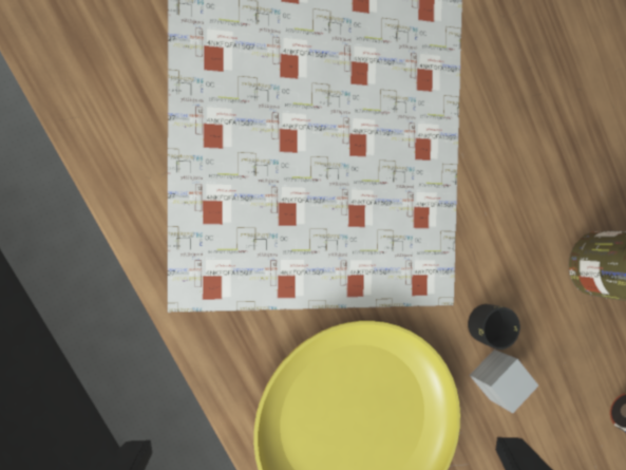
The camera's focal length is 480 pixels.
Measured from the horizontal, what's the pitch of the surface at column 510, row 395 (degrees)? approximately 0°
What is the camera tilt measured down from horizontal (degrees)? approximately 77°
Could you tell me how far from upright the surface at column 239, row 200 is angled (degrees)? approximately 90°
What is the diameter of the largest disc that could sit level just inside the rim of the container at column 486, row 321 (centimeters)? approximately 3 centimeters
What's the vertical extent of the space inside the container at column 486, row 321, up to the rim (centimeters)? approximately 2 centimeters
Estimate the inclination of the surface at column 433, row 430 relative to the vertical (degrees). approximately 63°
